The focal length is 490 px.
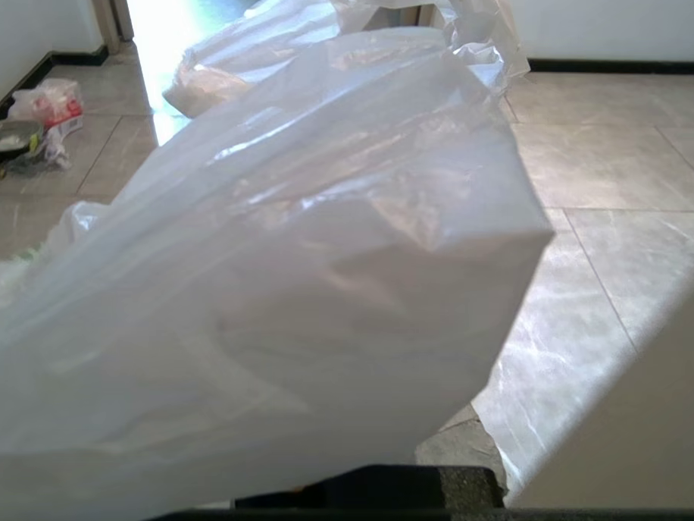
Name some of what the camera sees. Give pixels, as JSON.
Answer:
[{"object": "trash bag", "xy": [279, 238]}]

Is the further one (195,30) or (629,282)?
(195,30)

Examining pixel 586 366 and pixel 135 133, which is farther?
pixel 135 133

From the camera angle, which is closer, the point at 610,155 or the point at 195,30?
the point at 610,155

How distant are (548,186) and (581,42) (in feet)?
2.571

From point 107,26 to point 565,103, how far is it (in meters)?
1.616

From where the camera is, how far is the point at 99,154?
1310 mm

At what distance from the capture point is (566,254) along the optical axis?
3.737 ft

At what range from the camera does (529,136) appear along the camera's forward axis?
1.494m

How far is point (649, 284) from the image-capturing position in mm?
1093

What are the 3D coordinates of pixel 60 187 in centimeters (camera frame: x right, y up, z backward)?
(-74.0, 18.8, -119.4)

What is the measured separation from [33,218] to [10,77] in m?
0.656

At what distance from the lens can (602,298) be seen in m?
1.053

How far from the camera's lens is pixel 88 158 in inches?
50.95

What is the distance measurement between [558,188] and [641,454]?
46.17 inches

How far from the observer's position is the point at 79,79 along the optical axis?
1619 millimetres

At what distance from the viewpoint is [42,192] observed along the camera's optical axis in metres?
1.174

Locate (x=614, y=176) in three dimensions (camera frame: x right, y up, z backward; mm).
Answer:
(706, 224, -1379)
